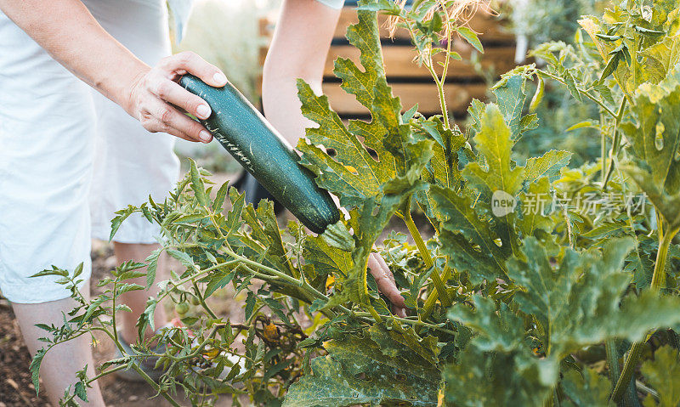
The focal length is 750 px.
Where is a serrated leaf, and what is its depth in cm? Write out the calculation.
Location: (359, 132)
Endpoints: (357, 205), (362, 11)
Size in pixels = √((362 − 357)² + (205 − 11)²) = 194 px
Real size ≈ 20.4 cm
Depth = focal length × real size ÷ size in pixels = 750 × 20.4 ÷ 194 = 78.9 cm
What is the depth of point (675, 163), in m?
0.660
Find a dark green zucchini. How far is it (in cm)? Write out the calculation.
Location: (264, 153)
Endpoints: (189, 75), (329, 224)
Size in pixels = √((329 − 189)² + (224 − 75)²) = 204 px
Real size ≈ 23.9 cm
Depth = focal length × real size ÷ size in pixels = 750 × 23.9 ÷ 204 = 87.9 cm
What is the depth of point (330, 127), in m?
0.792
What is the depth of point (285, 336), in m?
1.046
